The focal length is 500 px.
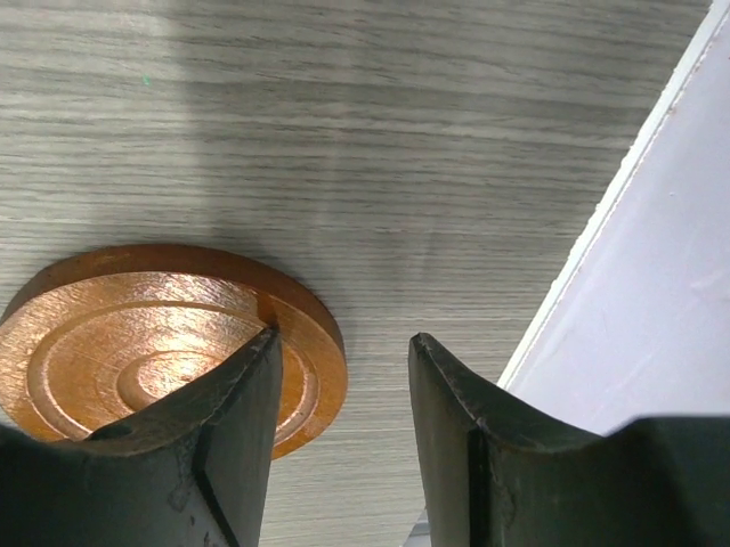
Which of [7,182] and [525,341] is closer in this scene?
[7,182]

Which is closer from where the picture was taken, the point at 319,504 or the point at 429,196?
the point at 429,196

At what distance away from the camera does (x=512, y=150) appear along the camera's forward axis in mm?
125

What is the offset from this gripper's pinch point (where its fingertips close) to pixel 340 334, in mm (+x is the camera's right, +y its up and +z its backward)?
(-1, 0, -10)

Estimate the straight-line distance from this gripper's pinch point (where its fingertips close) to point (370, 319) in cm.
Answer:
1.5

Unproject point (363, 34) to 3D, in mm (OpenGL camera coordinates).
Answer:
(0, 49, -101)

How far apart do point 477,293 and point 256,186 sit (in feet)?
0.258

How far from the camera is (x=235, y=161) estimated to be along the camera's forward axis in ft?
0.381

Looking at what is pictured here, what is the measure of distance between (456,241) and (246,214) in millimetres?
59

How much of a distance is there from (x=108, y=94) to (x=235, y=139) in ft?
0.089

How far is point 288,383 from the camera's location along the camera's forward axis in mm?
160

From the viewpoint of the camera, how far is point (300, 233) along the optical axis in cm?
13.3

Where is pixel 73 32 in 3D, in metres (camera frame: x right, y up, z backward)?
(-0.056, 0.046, -0.093)

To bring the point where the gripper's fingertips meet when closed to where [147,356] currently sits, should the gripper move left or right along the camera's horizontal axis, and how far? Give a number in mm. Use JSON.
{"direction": "left", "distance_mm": 58}

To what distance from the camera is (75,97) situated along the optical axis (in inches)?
3.97

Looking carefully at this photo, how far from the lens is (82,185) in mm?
114

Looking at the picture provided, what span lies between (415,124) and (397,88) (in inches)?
0.40

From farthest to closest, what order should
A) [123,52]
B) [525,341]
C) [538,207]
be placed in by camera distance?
[525,341] → [538,207] → [123,52]

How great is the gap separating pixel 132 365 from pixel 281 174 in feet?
0.250

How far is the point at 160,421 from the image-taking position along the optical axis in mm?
78

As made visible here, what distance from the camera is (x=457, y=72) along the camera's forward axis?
0.109 metres

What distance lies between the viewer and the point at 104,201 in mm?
118

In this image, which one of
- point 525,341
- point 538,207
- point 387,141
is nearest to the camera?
point 387,141

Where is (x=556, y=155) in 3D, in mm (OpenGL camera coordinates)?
(49, 30, -128)

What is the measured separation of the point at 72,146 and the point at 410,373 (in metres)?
0.101

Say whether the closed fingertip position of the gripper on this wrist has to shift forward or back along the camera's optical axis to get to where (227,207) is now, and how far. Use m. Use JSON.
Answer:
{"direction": "back", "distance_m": 0.024}

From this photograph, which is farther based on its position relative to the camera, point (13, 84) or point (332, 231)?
point (332, 231)
